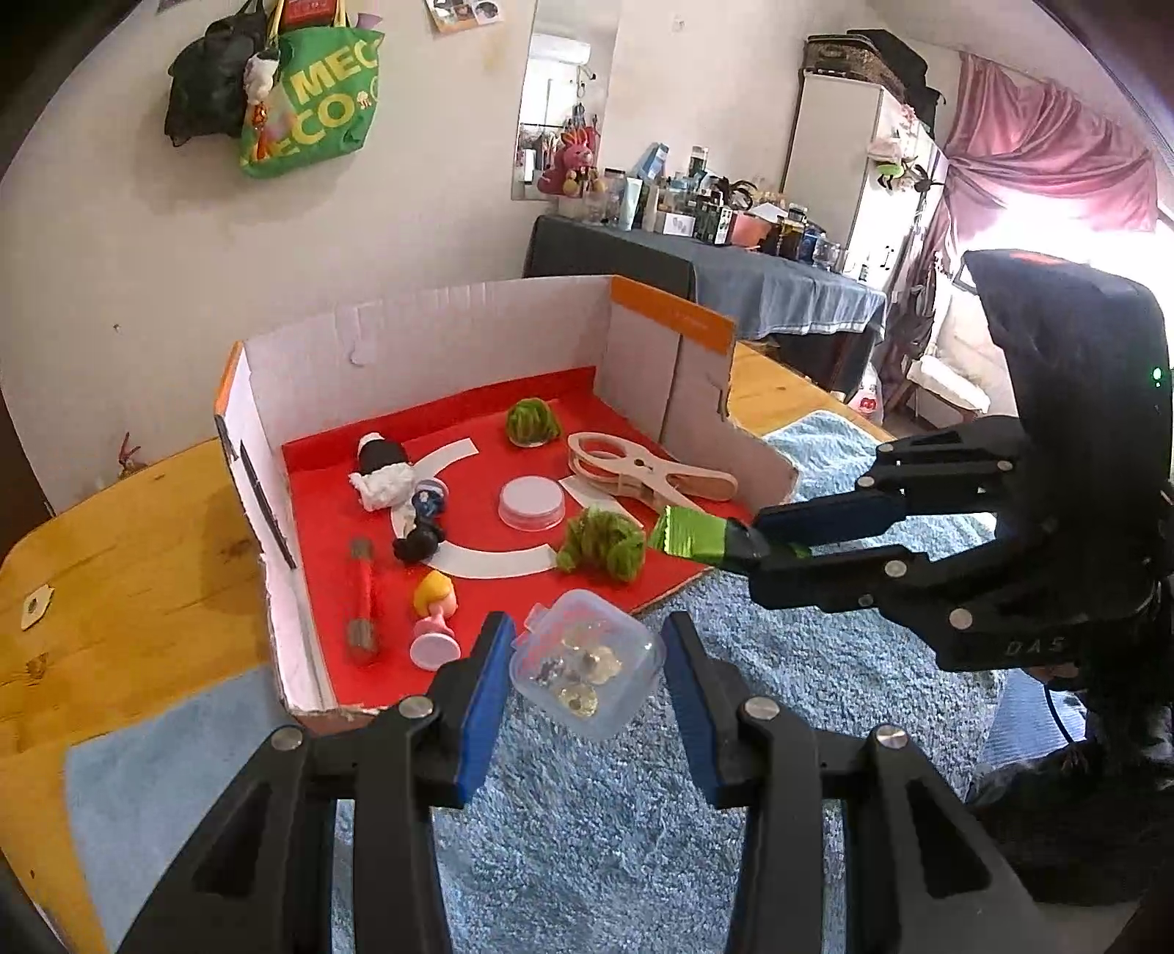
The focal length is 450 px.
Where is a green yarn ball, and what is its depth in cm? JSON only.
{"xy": [601, 538], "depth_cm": 23.3}
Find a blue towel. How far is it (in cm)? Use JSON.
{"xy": [585, 846], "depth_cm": 14.4}
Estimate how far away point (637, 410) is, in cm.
35.8
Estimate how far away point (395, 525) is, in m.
0.256
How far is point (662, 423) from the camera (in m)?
0.340
